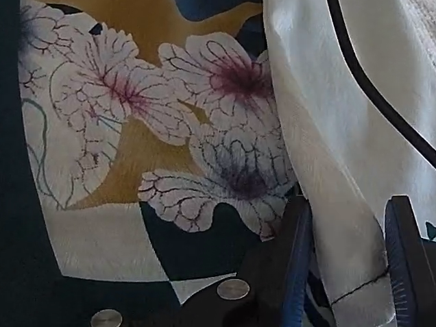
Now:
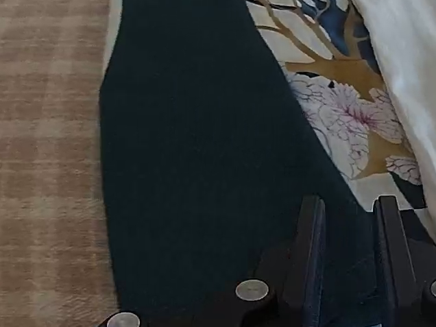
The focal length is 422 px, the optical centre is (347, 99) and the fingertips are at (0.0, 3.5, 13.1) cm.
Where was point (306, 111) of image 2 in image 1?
[32, 70]
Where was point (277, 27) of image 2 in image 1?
out of view
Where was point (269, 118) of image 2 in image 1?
out of view
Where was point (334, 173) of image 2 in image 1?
[29, 190]
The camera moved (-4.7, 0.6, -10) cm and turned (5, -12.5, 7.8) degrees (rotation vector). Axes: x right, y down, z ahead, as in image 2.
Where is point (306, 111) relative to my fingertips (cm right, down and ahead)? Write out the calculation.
In image 1: (32, 70)
Lens distortion: too large to triangulate
Estimated depth: about 21.6 cm
Right of the camera = (x - centre x) * depth / focal length = (306 - 347) * 21.6 / 422 = -2.1 cm
Down from the camera = (y - centre y) * depth / focal length = (111 - 99) * 21.6 / 422 = 0.6 cm
Offset = (right, down, depth) - fingertips = (-2.1, 0.6, 21.6) - (0.0, 3.5, 13.1) = (-2.1, -2.9, 8.5) cm
Between the fingers? no
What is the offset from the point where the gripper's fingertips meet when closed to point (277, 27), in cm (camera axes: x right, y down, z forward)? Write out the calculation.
In image 1: out of view, so can't triangulate
Estimated depth: about 25.8 cm
Right of the camera: about -4.4 cm
Down from the camera: about -4.5 cm
Offset = (right, down, depth) - fingertips = (-4.4, -4.5, 25.8) - (0.0, 3.5, 13.1) = (-4.4, -8.0, 12.7) cm
Between the fingers? no
